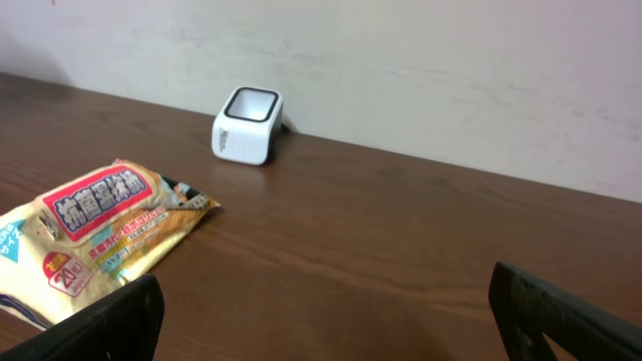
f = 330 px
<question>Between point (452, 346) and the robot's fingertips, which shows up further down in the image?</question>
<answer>point (452, 346)</answer>
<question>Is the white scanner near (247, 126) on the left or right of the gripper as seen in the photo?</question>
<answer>left</answer>
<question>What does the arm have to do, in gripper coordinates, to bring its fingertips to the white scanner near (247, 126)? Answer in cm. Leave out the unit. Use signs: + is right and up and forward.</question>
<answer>-10.5, -5.5, 38.7</answer>
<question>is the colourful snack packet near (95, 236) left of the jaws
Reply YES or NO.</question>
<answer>YES</answer>
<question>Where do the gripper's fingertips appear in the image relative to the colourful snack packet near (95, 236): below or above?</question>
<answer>below</answer>
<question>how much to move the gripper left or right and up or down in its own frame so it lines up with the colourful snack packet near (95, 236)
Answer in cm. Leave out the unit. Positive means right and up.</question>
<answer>-18.3, -8.1</answer>
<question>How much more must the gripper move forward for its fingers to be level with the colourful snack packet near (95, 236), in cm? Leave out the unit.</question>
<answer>14.8</answer>
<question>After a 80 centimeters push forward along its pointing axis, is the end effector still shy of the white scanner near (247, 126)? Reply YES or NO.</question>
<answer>NO</answer>
